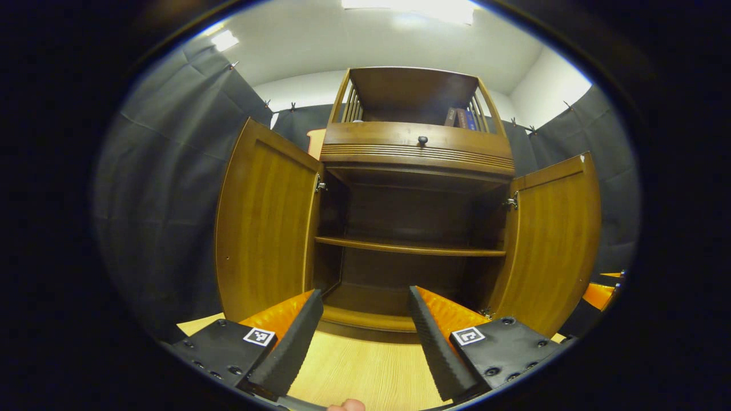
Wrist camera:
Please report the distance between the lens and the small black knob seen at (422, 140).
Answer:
42.2 centimetres.
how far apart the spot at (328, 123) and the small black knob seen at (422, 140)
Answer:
30.0 centimetres.
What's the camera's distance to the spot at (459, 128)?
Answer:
42.4 centimetres.
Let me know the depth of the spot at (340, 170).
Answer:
51.7 centimetres.
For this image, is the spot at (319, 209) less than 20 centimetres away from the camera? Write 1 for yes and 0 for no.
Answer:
0
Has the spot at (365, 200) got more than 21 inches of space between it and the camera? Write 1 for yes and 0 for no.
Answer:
1
